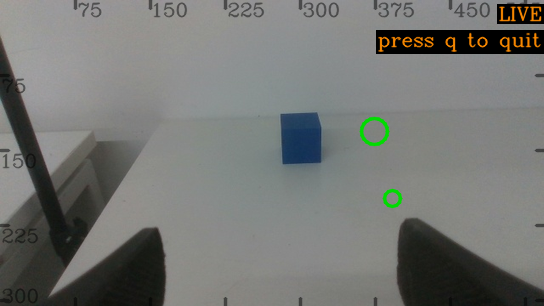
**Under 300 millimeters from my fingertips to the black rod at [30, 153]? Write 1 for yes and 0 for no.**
0

